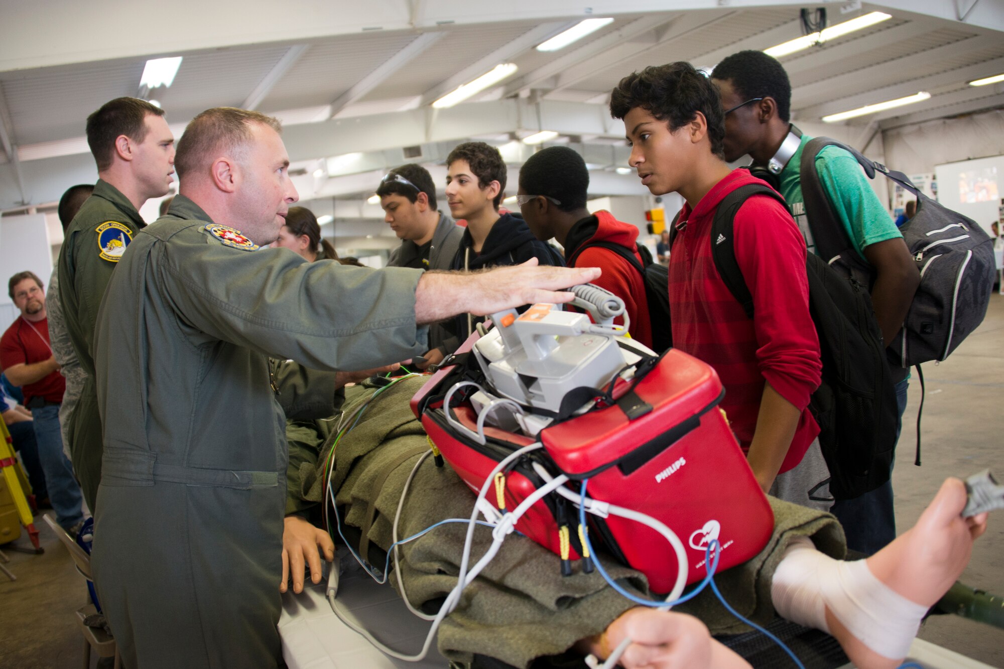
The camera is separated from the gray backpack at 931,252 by 1.49 m.
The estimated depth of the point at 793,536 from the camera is 0.98 m.
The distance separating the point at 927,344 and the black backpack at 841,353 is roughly 0.36 m.
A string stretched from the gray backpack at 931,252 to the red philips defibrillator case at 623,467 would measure 0.93 m.
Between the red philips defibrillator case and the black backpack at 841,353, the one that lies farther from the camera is the black backpack.
